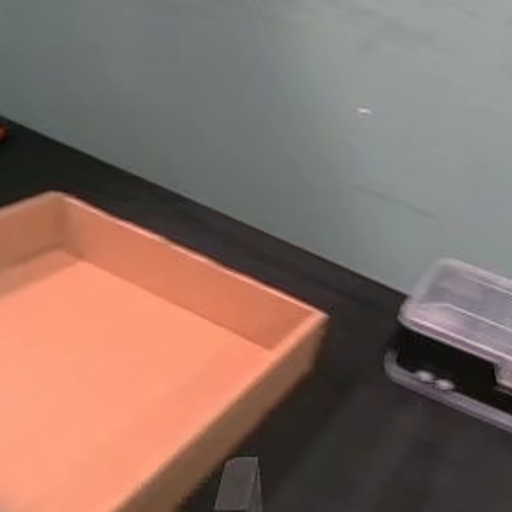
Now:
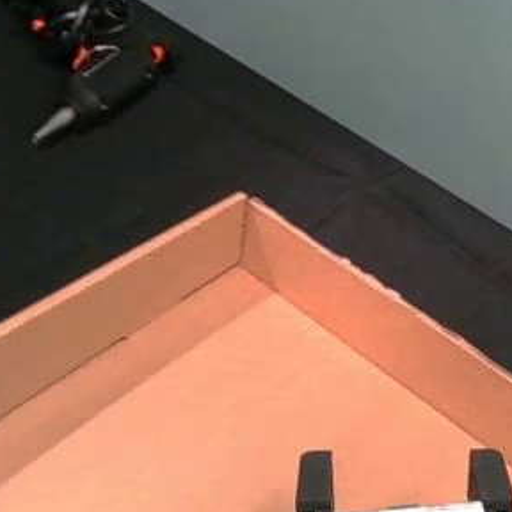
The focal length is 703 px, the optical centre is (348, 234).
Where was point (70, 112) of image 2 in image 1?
out of view
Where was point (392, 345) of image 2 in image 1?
[161, 274]
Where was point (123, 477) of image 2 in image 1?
out of view
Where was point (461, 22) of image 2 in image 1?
[241, 122]
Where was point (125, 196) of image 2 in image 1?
out of view
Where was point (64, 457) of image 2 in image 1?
out of view
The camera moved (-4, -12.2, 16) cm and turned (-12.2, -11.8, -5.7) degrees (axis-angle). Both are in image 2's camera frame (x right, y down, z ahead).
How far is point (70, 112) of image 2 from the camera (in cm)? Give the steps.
Match in image 1: out of view, so can't triangulate
Depth ≈ 36.6 cm
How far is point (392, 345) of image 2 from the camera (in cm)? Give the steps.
Match in image 1: (161, 274)
Lens distortion: small
Corrected for the turn = (161, 274) rotated by (12.2, 11.8, 5.7) degrees = (313, 113)
Shift in y = 113 - 345 = -232 px
Pixels from centre = 113 - 234 = -121 px
Depth = (focal length · move down - pixels from centre · move ahead) / shift = (703 · (-12.2) - (-121) · 16) / (-232) = (-8576.6 - (-1936)) / (-232) = -6640.6 / (-232) = 28.6 cm
